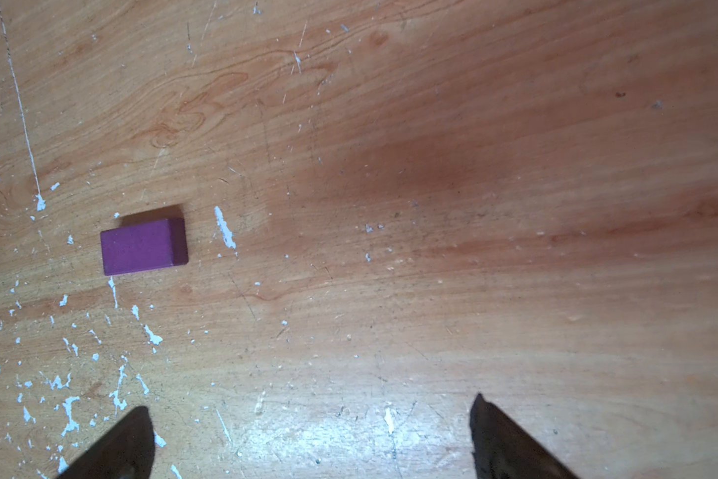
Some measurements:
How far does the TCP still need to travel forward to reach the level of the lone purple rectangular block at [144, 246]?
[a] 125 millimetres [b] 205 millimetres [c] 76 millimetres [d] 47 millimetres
a
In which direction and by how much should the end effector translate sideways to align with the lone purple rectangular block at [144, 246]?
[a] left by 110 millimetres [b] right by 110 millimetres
a
